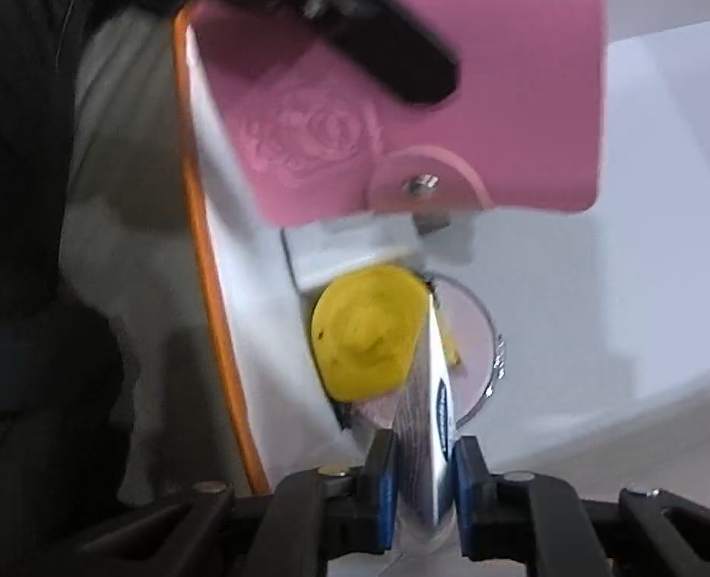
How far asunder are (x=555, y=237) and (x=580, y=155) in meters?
0.105

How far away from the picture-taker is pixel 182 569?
2.61 inches

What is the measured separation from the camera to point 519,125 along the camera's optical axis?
5.58 inches

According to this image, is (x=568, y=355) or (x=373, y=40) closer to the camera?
(x=373, y=40)

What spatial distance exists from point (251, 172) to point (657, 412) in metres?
0.185

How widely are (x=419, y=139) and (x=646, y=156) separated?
153 mm

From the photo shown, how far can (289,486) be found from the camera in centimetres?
9.1

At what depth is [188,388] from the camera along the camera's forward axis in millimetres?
273

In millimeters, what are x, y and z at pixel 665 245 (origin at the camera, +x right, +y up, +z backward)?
(139, 21, -230)

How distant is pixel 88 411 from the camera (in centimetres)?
26.0

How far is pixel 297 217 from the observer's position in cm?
18.0

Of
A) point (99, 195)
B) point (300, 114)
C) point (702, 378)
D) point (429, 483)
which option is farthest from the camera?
point (99, 195)

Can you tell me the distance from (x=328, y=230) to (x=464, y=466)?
0.482 ft

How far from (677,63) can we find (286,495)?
0.288 metres

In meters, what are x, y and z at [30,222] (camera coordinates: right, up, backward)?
(-0.203, 0.043, -0.314)

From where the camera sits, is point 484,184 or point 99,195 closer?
point 484,184

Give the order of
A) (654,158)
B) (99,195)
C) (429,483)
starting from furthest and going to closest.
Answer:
(99,195), (654,158), (429,483)

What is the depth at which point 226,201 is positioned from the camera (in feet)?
0.606

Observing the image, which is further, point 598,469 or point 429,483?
point 598,469

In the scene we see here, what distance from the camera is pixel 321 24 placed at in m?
0.118

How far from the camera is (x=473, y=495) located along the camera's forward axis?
0.094m

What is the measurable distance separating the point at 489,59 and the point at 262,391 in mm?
108

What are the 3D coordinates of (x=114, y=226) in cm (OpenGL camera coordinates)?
(-14.4, 3.7, -32.0)
